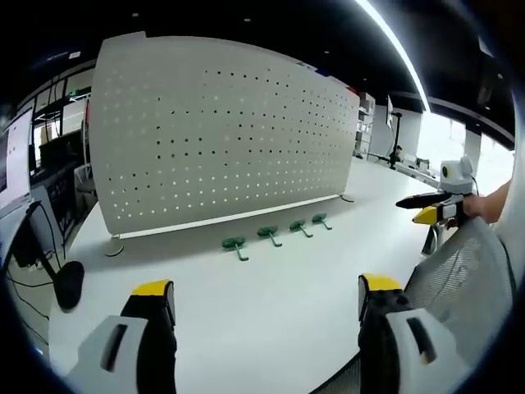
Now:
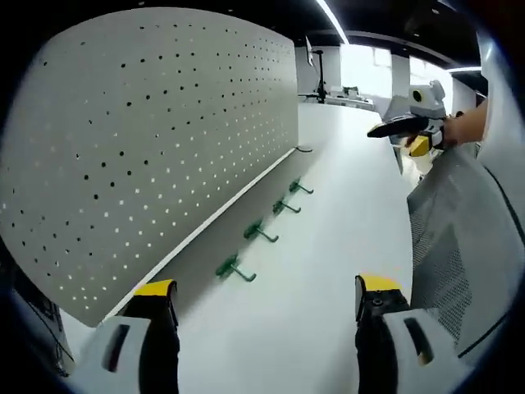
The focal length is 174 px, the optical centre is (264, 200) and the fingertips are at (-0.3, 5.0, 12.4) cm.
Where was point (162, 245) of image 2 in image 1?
[198, 211]
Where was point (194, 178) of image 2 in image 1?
[242, 179]
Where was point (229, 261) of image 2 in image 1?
[235, 241]
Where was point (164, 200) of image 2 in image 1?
[214, 183]
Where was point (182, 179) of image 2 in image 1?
[233, 175]
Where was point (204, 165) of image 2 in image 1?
[253, 173]
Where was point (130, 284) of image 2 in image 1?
[160, 224]
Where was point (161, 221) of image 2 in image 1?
[205, 195]
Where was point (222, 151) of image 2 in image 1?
[271, 170]
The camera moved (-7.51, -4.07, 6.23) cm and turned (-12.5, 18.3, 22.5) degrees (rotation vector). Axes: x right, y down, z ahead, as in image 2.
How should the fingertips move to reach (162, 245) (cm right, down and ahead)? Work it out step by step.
Same point in image 1: (198, 211)
Lens distortion: too large to triangulate
Depth ≈ 22.4 cm
Right of the camera ≈ -15.6 cm
Down from the camera ≈ 6.7 cm
Offset = (right, down, depth) − fingertips = (-15.6, 6.7, 22.4) − (-0.3, 5.0, 12.4) = (-15.3, 1.7, 10.0) cm
If I closed now, would that point be between the fingertips? no
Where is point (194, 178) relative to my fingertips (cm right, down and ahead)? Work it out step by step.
Same point in image 1: (242, 179)
Lens distortion: too large to triangulate
Depth ≈ 25.3 cm
Right of the camera ≈ -10.8 cm
Down from the camera ≈ -3.4 cm
Offset = (right, down, depth) − fingertips = (-10.8, -3.4, 25.3) − (-0.3, 5.0, 12.4) = (-10.5, -8.4, 12.9) cm
If I closed now, would that point be between the fingertips? no
